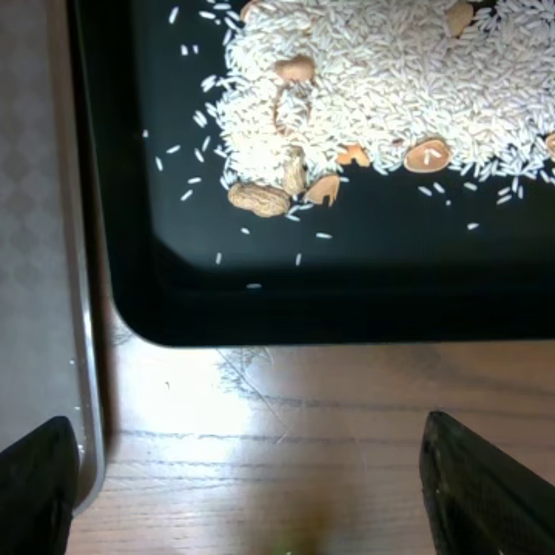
[request] Approach-axis distance from fingertips to the black tray located at x=543, y=276, please. Report lengths in cm.
[reply] Roughly 14.1 cm ahead of the tips.
[request] what sideways move puts the gripper in line with the black tray located at x=543, y=276 in cm?
[reply] About 14.2 cm right.
